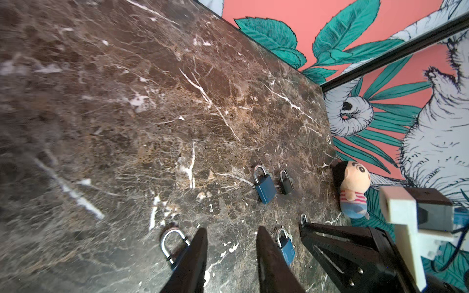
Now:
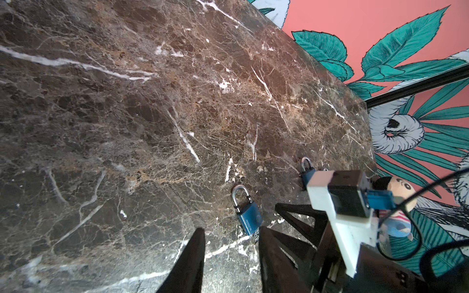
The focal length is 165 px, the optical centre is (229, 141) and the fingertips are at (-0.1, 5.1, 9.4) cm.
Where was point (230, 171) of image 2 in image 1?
[156, 213]
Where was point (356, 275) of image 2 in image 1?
out of view
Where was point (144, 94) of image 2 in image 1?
out of view
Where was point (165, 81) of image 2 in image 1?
[25, 115]
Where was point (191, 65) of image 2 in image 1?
[77, 82]
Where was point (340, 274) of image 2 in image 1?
out of view
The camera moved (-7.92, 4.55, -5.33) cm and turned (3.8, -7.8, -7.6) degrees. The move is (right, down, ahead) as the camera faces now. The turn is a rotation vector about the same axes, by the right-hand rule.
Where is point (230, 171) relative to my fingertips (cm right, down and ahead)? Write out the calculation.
Same point in image 1: (156, 213)
Lens distortion: small
Without the rotation = (156, 213) rotated by (-3.8, 7.8, 7.6) degrees = (171, 213)
Disparity in x = 171 - 230 = -59 px
Pixels from centre = 171 - 229 = -58 px
Depth = (focal length * move right - pixels from centre * move ahead) / disparity = (165 * (-7.92) - (-58) * (-5.33)) / (-59) = (-1306.8 - 309.14) / (-59) = -1615.94 / (-59) = 27.4 cm
Right of the camera ≈ 0.1 cm
Down from the camera ≈ 4.6 cm
Offset = (right, down, depth) - fingertips = (0.1, 4.6, 27.4) - (-0.1, 5.1, 9.4) = (0.2, -0.5, 18.0) cm
Would closing now pinch that exact spot? no
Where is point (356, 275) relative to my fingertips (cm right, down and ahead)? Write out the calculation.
Same point in image 1: out of view, so can't triangulate
Depth by eye ≈ 16.3 cm
Right of the camera ≈ 12.6 cm
Down from the camera ≈ 12.4 cm
Offset = (right, down, depth) - fingertips = (12.6, 12.4, 16.3) - (-0.1, 5.1, 9.4) = (12.7, 7.3, 6.9) cm
Would closing now pinch that exact spot? no
